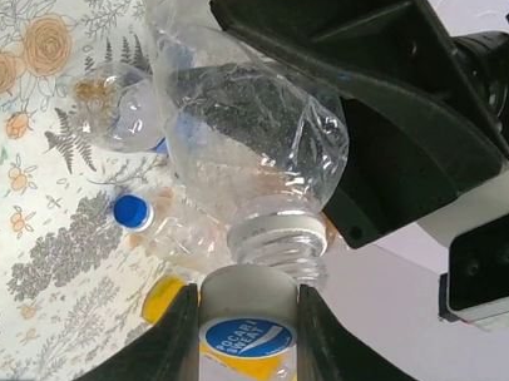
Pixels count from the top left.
Prompt: Suppose the picture is rotated 270 degrees counterclockwise. Is the blue cap at pixel <129, 211> then in the top or bottom half?
A) top
B) bottom
Response: A

Prompt: Is the blue cap at pixel <129, 211> closer to the right or left edge of the photo?
A) right
B) left
Response: B

